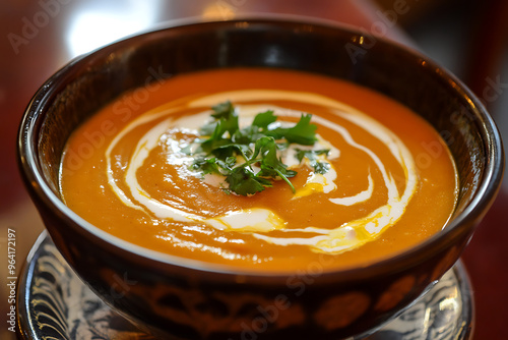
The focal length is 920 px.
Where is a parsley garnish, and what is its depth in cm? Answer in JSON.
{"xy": [252, 150], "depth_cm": 31.3}
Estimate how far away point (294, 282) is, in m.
0.23
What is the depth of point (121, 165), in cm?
31.1
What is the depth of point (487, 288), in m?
0.32
